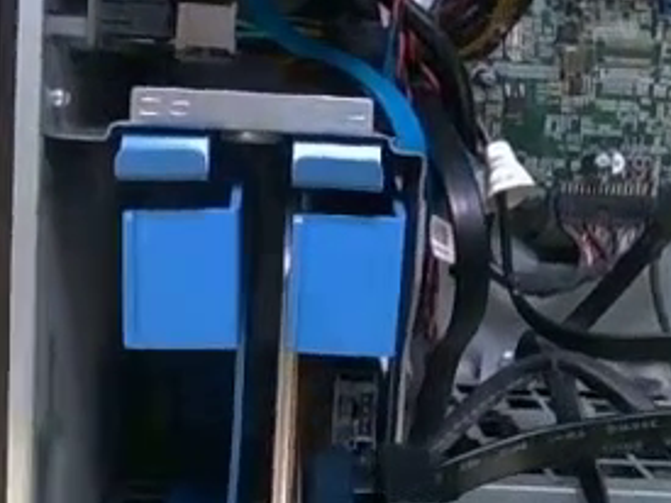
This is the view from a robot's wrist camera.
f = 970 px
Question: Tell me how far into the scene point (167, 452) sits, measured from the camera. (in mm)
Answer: roughly 308 millimeters

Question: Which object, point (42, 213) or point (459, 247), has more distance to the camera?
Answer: point (459, 247)

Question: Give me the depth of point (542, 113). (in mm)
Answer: roughly 313 millimeters

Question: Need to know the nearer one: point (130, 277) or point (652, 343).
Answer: point (130, 277)

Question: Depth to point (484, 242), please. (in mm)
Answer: roughly 215 millimeters

